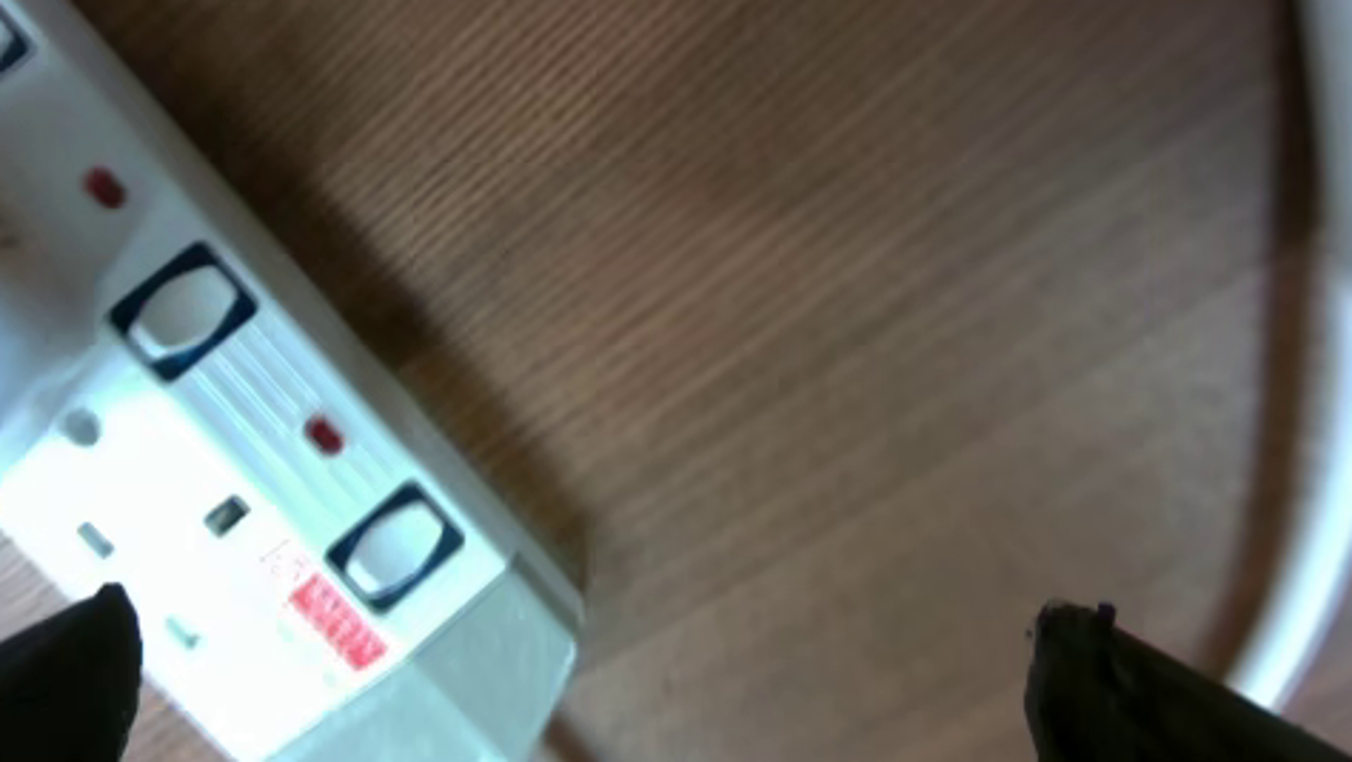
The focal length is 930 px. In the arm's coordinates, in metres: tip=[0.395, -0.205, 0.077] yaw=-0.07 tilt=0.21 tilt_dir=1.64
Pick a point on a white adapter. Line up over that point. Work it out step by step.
White adapter: at (78, 349)
Spot straight below the gripper: (601, 395)
Gap right in the image ~ -0.080 m
Gap up in the image ~ 0.016 m
Image right, in the arm's axes = (cos(yaw), sin(yaw)) = (cos(-0.07), sin(-0.07)) = (0.998, -0.070)
Image up, in the arm's axes = (-sin(yaw), cos(yaw)) = (0.070, 0.998)
Move = gap right * image right + gap up * image up = -0.080 * (0.998, -0.070) + 0.016 * (0.070, 0.998) = (-0.079, 0.022) m
Goal = tip + move = (0.395, -0.205) + (-0.079, 0.022) = (0.316, -0.183) m
Distance to move = sqrt((-0.079)**2 + 0.022**2) = 0.082 m
Lined up before the move (within 0.02 m)? 0.082 >= 0.02, so no
